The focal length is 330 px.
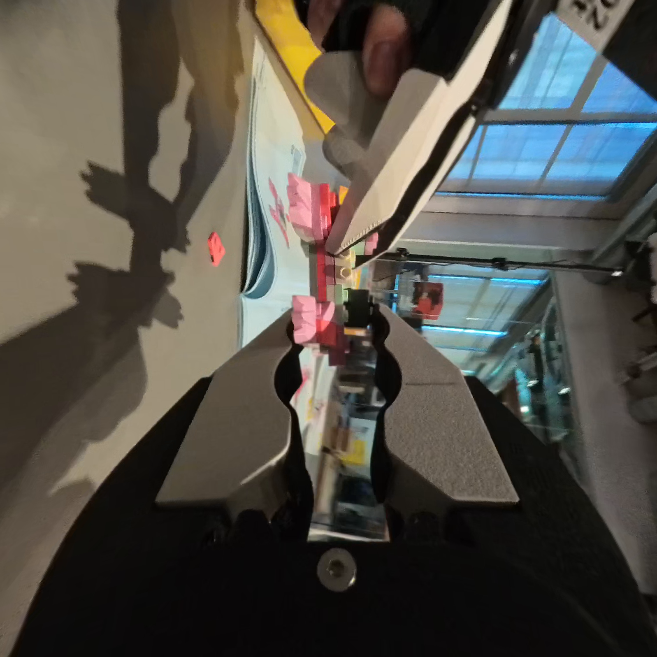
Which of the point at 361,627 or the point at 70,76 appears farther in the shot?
the point at 70,76

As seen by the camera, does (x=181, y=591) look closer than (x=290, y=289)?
Yes

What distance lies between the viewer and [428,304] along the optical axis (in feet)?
14.661

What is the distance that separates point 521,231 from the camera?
342.0cm

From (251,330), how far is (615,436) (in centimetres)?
335.6

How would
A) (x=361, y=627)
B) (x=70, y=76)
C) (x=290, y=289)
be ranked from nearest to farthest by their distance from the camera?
(x=361, y=627) → (x=70, y=76) → (x=290, y=289)

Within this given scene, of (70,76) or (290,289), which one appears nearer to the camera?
(70,76)

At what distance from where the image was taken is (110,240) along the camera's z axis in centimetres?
15.1

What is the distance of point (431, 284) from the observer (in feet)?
14.217

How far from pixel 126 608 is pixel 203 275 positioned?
199 mm

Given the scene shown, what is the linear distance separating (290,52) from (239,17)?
0.067m

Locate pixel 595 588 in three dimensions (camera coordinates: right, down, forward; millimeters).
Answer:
(41, 40, 48)

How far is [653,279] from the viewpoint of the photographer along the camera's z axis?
2.882 feet

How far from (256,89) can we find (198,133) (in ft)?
0.310

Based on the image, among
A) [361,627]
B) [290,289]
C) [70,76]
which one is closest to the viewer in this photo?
[361,627]

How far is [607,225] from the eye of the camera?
10.848 feet

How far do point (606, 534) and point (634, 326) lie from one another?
3968 millimetres

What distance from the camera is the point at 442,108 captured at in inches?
4.41

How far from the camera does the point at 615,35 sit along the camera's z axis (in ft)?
0.470

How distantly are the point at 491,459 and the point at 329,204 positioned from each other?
3.75 inches

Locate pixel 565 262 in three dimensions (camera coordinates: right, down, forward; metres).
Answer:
(2.411, -0.663, 3.306)

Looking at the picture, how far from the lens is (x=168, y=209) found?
18.5 cm

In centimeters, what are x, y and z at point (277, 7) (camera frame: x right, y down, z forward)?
(-3.6, -22.8, 24.6)
